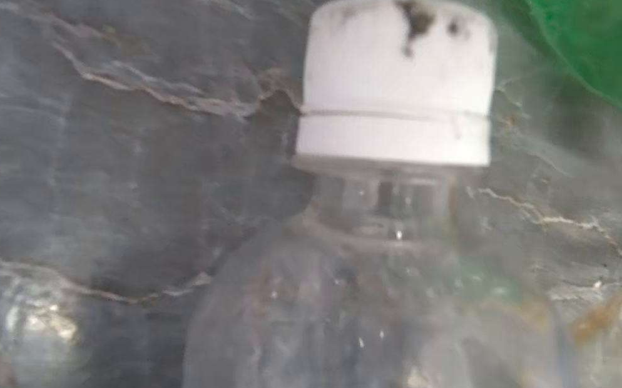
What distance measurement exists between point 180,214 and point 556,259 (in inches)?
4.05

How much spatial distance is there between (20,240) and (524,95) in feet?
0.387

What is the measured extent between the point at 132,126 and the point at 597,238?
127 mm

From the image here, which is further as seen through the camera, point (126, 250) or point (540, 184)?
point (540, 184)

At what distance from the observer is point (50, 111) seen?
0.085 metres

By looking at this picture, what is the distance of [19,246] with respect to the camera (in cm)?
8.7

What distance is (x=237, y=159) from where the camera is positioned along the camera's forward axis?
93mm

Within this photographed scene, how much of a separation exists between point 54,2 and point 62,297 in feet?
0.172

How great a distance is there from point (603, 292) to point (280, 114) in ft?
0.363

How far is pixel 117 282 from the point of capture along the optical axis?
0.091 meters

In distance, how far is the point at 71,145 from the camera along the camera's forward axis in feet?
0.283

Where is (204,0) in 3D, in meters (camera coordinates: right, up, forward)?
(-0.021, 0.036, 0.088)

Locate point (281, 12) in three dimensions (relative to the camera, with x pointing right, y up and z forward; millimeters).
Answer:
(-6, 36, 91)

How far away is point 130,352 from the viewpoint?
0.308 feet

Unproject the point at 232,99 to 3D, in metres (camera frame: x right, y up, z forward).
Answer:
(-0.016, 0.019, 0.092)

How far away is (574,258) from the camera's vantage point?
0.118 meters

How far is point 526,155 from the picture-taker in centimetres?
11.0

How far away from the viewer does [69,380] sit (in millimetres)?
92

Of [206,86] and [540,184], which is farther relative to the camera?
[540,184]
